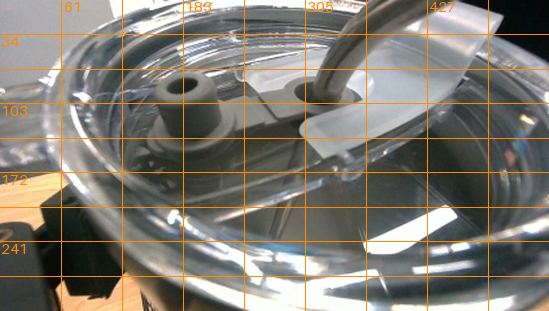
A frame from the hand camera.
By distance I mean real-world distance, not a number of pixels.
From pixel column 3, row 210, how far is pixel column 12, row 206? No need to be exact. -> 0.01m
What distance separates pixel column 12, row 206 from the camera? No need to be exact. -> 0.34m
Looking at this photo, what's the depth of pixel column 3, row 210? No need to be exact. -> 0.34m
